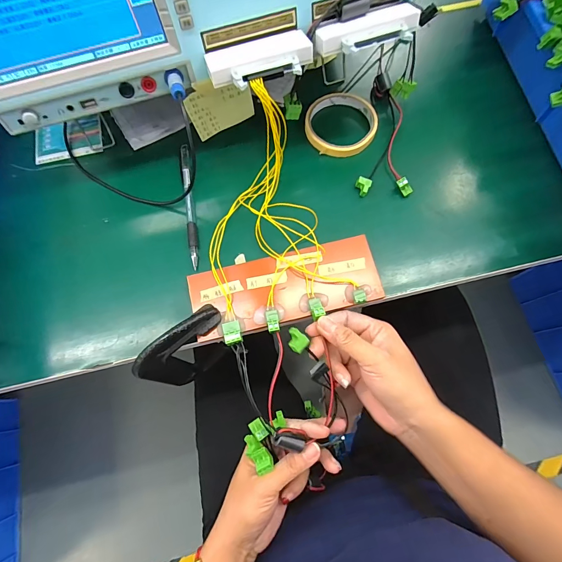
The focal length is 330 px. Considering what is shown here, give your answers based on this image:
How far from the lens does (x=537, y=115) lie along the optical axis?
0.403m

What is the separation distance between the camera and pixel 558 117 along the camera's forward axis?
36.5 cm

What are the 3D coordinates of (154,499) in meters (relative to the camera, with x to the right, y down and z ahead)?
(-0.387, 0.670, 1.025)

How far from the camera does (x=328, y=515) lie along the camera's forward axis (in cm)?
37.1

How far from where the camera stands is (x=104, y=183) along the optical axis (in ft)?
1.335

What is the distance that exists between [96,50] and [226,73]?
4.42 inches

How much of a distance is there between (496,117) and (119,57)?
0.447 metres

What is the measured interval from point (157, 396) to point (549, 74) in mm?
1176

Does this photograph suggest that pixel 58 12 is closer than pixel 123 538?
Yes

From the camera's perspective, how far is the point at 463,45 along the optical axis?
460 millimetres

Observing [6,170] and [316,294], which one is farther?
[6,170]

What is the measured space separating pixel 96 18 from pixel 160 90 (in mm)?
69

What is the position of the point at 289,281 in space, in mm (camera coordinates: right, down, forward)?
(9, 1, 349)

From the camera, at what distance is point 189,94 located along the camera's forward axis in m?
0.334

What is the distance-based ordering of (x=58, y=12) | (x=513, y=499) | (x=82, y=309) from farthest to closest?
1. (x=82, y=309)
2. (x=513, y=499)
3. (x=58, y=12)

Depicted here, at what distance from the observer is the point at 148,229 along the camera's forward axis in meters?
0.387

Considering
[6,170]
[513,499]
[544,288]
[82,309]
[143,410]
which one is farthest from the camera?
[143,410]

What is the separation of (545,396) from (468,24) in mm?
1088

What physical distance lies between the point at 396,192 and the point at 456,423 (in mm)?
250

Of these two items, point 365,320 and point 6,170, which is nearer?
point 365,320

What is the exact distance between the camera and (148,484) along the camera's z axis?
3.378 feet

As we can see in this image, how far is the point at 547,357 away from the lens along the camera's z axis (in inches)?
40.21

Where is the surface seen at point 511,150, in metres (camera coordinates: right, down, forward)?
(0.292, -0.166, 0.423)
